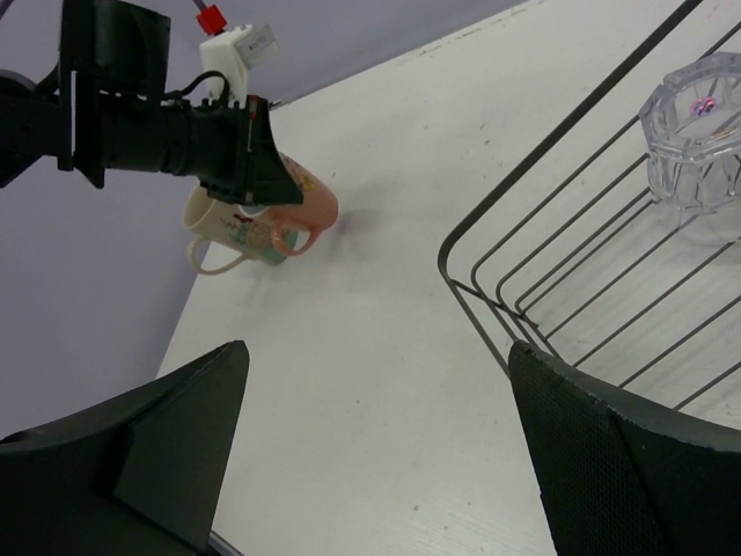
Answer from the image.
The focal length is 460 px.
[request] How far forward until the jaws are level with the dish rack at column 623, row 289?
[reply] About 13.6 cm.
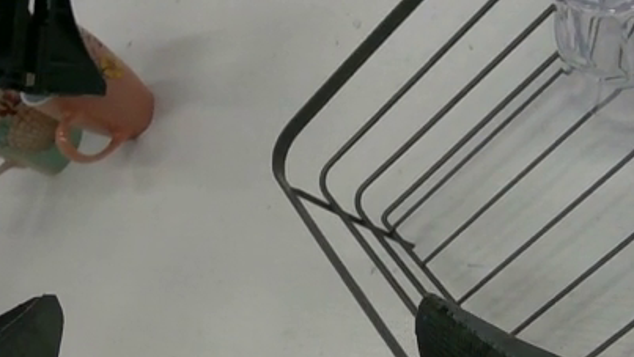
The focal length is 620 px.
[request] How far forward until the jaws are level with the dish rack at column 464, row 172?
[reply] About 17.8 cm.
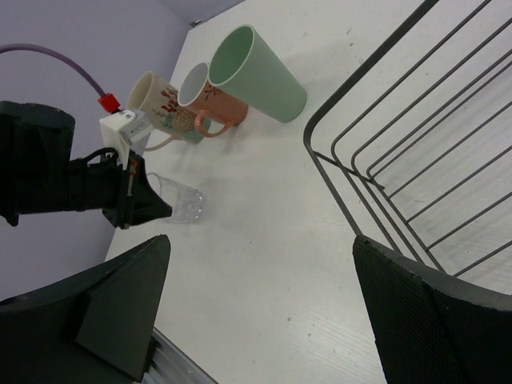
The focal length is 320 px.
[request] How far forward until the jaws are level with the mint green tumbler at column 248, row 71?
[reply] About 27.4 cm.
